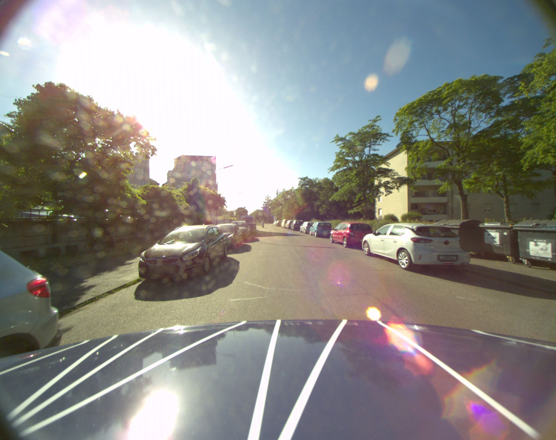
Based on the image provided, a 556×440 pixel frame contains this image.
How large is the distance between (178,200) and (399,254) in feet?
63.1

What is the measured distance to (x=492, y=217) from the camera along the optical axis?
29933 millimetres

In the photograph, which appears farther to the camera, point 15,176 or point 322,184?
point 322,184

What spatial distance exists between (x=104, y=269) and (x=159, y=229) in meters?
10.3

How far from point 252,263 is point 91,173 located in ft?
26.2

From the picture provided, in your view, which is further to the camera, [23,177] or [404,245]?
[23,177]

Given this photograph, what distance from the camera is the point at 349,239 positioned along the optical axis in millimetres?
10677

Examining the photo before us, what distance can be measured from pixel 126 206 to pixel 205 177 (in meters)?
39.0

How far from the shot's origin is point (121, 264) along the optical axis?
7.67m

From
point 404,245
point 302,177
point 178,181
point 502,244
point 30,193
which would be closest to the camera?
point 404,245

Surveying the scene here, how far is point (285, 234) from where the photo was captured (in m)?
23.9

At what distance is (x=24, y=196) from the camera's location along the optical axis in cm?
706

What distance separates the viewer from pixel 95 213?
9426 millimetres

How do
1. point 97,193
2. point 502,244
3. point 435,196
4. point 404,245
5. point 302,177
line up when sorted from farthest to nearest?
1. point 302,177
2. point 435,196
3. point 97,193
4. point 502,244
5. point 404,245

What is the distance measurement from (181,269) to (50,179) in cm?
729

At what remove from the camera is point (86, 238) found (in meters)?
8.79

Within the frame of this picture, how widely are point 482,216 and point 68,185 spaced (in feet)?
151

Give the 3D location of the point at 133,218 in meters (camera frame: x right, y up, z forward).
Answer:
(-9.54, 0.25, 12.80)

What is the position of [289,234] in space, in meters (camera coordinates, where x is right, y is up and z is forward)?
(1.22, -1.45, 23.00)

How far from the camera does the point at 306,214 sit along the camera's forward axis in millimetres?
48412

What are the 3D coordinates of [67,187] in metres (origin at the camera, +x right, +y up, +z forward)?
(-9.37, 1.52, 8.64)

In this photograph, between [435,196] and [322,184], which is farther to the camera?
[322,184]

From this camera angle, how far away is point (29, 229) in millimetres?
8049
